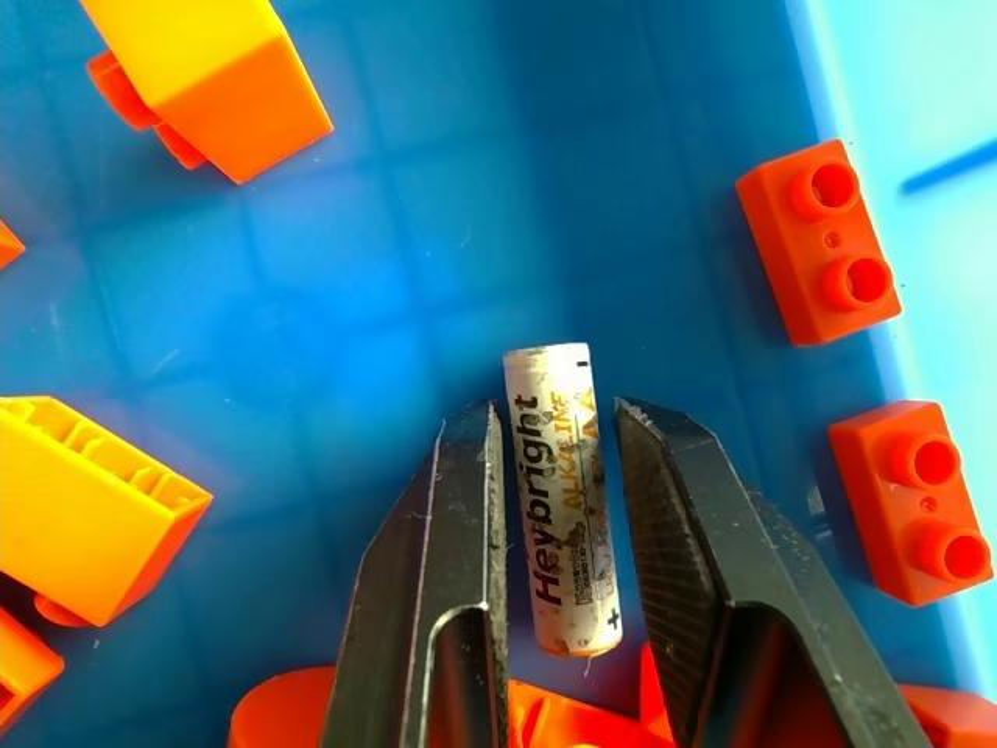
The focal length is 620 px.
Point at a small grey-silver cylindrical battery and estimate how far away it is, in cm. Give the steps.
Position in the image: (564, 496)
Endpoints: (545, 347), (582, 656)
Apparent size = sqrt((582 - 545)**2 + (656 - 347)**2) = 311 px
Actual size ~ 4.7 cm
Distance from the camera = focal length * actual size / apparent size = 620 * 4.7 / 311 = 9.4 cm
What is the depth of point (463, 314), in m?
0.10
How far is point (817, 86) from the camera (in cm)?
10.4
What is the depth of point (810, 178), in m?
0.09
